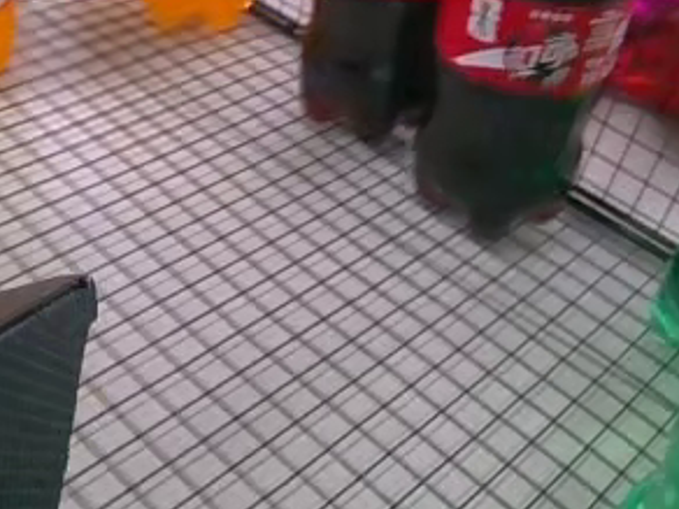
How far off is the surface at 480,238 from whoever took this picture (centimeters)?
34.2 centimeters

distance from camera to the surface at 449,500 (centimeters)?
25.2 centimeters

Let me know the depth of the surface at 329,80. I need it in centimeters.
35.8 centimeters

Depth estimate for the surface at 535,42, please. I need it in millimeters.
284 millimeters

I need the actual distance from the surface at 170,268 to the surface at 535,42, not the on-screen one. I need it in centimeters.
13.8 centimeters

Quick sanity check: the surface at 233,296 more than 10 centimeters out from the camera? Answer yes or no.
Yes

